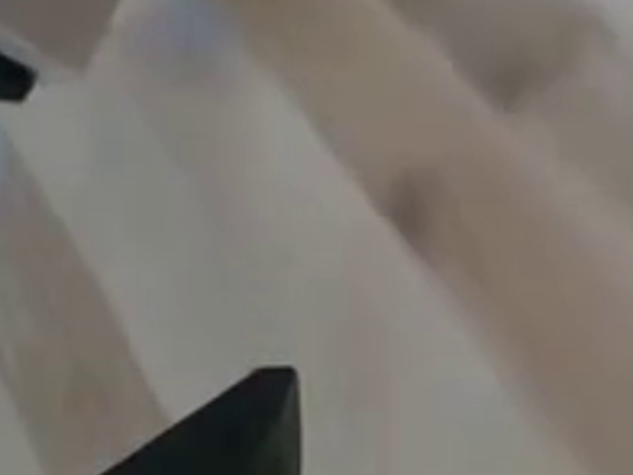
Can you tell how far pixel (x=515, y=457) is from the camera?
24.3 cm.
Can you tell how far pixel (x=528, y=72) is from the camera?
28.6 cm.
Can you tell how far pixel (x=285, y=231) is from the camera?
31.5 cm.
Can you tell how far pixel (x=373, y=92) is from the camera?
31.7 cm.
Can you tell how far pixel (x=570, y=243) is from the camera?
25.8 cm.
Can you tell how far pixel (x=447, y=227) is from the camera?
28.1 cm.
